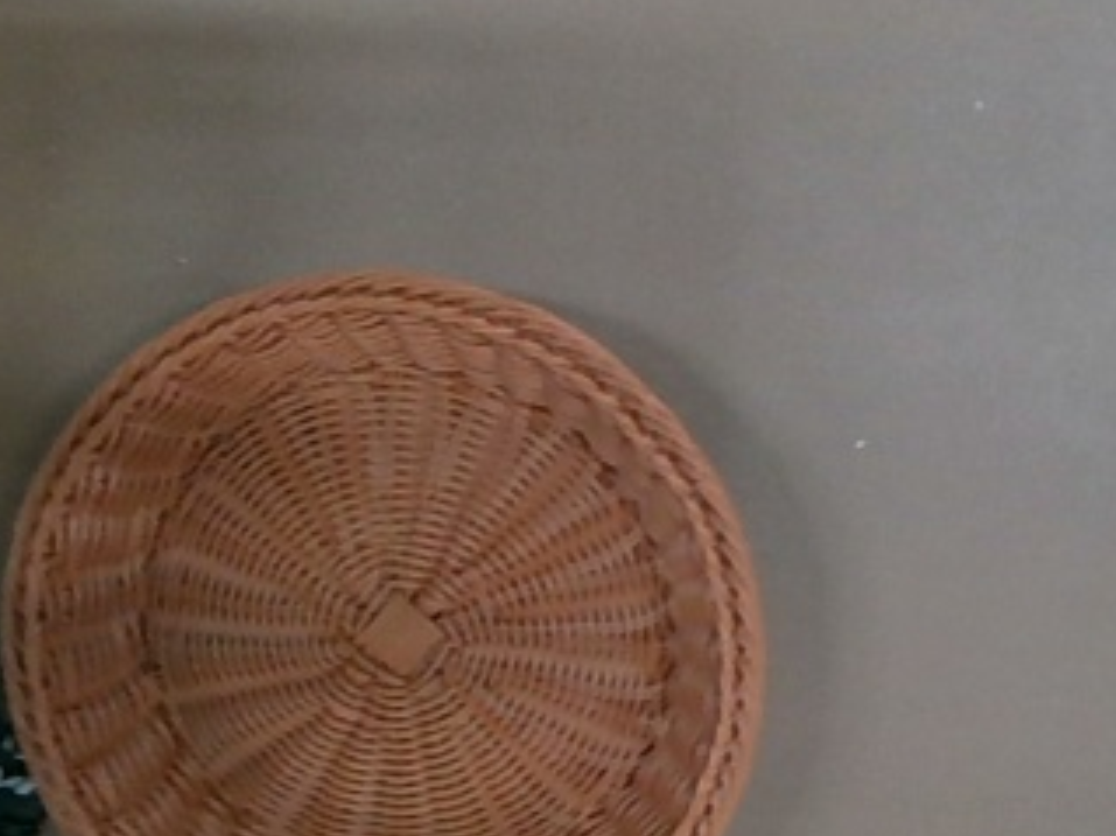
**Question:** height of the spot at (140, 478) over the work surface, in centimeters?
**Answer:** Approximately 3 cm

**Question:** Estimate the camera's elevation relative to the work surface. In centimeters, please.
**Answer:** Approximately 55 cm

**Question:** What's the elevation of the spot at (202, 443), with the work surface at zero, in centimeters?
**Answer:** Approximately 2 cm

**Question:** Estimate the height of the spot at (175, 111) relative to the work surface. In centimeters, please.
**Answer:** Approximately 0 cm

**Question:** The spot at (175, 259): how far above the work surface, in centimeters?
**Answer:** Approximately 0 cm

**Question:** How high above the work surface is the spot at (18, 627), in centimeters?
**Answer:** Approximately 6 cm

